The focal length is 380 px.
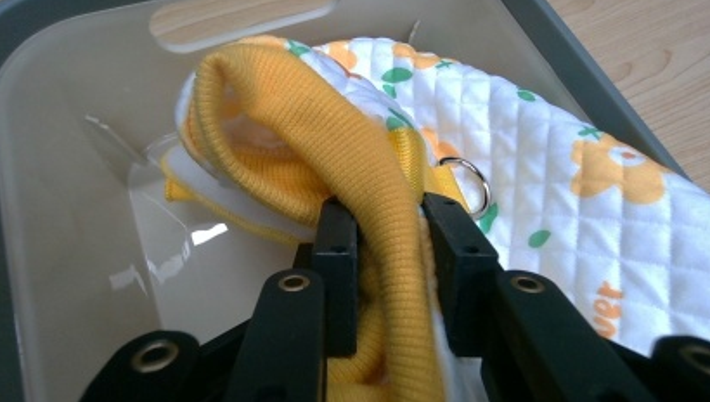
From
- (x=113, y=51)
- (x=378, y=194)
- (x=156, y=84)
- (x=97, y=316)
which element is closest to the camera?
(x=378, y=194)

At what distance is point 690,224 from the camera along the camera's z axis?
0.095 m

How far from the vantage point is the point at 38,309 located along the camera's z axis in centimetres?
10.3

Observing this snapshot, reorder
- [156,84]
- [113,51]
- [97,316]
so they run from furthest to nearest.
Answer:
[156,84] > [113,51] > [97,316]

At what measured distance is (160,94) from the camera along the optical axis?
174mm

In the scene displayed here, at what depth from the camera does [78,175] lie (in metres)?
0.149

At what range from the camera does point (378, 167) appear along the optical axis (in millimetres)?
92

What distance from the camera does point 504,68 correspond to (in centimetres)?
16.3

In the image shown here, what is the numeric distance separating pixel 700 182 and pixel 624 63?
8.9 cm

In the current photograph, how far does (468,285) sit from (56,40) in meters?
0.160

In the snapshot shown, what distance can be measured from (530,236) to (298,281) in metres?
0.093

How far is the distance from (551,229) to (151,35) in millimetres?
168

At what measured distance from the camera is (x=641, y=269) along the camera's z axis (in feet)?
0.346

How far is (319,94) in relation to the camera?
0.302 feet

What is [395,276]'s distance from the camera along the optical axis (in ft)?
0.279

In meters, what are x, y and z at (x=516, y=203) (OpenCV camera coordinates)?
(0.059, 0.001, 0.138)

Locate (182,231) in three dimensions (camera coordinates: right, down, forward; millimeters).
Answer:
(-85, 15, 183)

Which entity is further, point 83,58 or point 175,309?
point 175,309

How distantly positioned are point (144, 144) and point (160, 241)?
5.0 centimetres

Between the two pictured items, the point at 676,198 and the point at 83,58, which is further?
the point at 83,58

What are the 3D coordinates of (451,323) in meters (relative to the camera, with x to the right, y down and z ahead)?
(0.020, 0.026, 0.079)

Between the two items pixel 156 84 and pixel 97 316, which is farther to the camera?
pixel 156 84

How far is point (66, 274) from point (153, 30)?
0.098 metres
